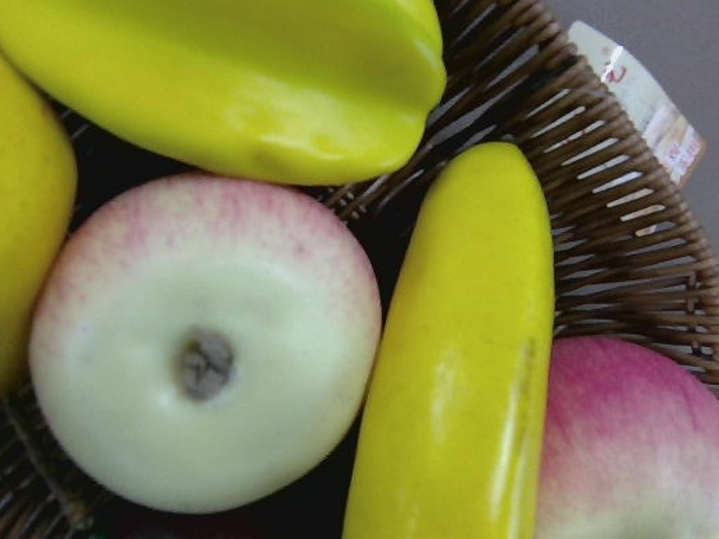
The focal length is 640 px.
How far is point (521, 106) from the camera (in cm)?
18.1
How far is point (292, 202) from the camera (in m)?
0.140
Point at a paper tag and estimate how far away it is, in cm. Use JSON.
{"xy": [673, 141], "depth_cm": 22.6}
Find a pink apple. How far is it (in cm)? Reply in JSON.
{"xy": [204, 335], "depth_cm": 12.6}
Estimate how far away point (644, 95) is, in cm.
21.4
